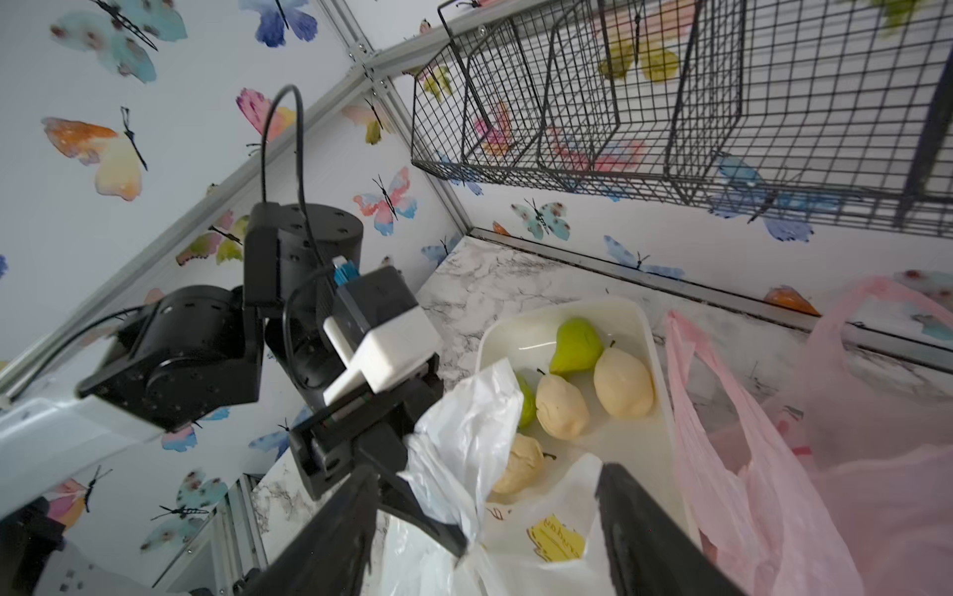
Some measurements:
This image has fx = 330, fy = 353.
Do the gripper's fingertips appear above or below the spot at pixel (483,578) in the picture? Above
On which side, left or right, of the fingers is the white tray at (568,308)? Right
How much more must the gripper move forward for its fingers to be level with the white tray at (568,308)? 37.8 centimetres
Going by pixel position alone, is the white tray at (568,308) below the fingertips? No
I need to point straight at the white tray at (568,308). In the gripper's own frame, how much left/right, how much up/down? Right: 13.1 centimetres, down: 15.1 centimetres
